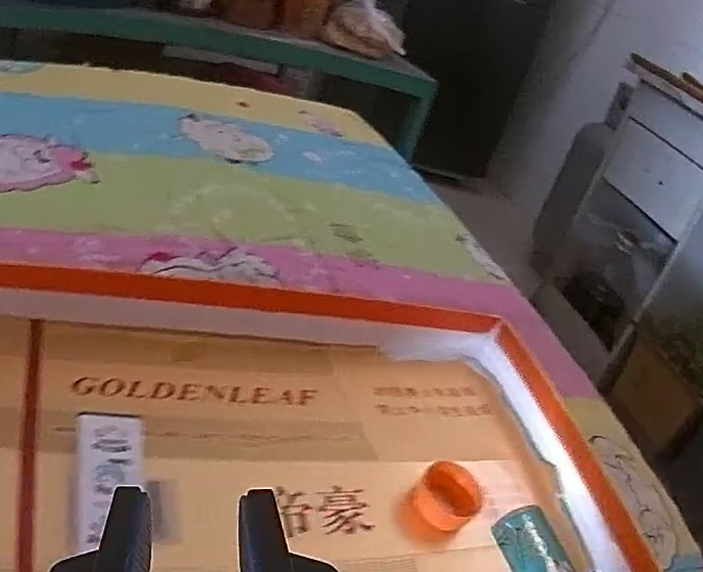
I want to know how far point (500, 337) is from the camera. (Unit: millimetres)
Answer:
about 375 millimetres
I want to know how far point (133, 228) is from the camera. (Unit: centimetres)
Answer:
about 37.3 centimetres
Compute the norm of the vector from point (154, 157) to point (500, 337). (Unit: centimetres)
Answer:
about 29.4 centimetres
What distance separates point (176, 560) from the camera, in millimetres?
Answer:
about 198 millimetres
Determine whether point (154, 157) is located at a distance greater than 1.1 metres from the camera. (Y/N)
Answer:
N
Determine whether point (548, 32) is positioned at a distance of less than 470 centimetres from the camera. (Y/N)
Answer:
Y
